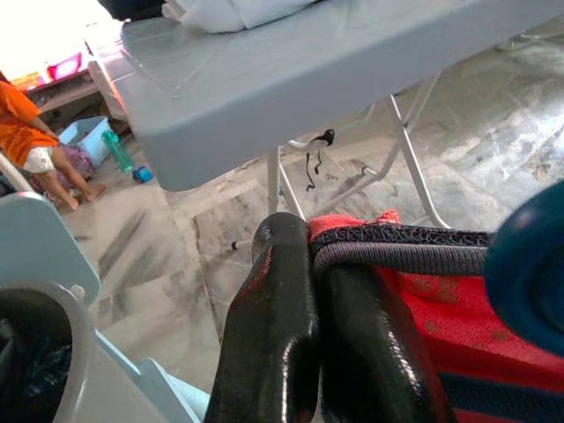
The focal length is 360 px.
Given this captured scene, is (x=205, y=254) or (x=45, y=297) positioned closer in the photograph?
(x=45, y=297)

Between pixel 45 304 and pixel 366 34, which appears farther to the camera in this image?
pixel 45 304

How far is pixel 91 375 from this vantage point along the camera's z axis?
0.311 metres

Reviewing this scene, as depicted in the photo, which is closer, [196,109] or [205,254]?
[196,109]

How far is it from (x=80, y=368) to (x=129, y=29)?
432 millimetres

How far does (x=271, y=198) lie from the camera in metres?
0.750

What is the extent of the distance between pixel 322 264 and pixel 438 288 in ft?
0.081

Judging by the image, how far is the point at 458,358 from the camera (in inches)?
3.03

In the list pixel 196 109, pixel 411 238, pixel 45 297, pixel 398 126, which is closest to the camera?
pixel 411 238

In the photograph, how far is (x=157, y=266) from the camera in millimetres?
1117

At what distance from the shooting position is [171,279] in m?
1.065

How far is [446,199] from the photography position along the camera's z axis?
1.062 metres

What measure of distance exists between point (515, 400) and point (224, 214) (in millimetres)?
1192

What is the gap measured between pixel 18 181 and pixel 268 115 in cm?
171.7

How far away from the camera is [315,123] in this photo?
25.2cm

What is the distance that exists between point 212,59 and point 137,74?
7.0cm

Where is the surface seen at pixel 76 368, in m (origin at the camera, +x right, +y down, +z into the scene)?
(-0.176, 0.131, 0.300)

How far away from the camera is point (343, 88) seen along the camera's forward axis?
251mm

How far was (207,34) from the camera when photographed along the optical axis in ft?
1.203

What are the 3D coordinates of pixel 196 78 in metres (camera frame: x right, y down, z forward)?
(-0.066, -0.100, 0.266)

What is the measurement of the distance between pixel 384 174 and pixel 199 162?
2.850 ft

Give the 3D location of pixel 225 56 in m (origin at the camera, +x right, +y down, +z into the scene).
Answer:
(-0.050, -0.129, 0.294)

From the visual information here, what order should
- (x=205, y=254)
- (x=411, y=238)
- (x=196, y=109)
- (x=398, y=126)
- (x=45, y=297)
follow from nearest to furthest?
(x=411, y=238), (x=196, y=109), (x=45, y=297), (x=398, y=126), (x=205, y=254)
